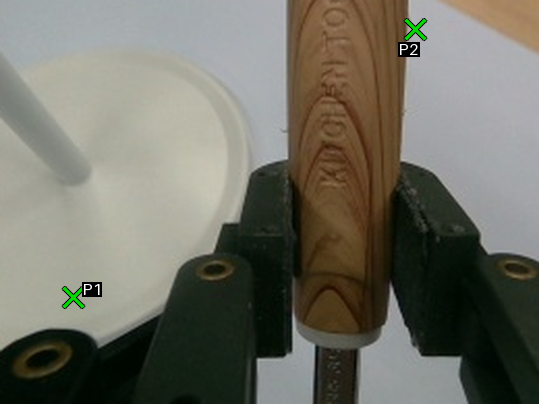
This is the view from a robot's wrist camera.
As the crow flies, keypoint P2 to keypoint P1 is 11.1 inches.
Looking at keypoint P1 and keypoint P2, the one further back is keypoint P2.
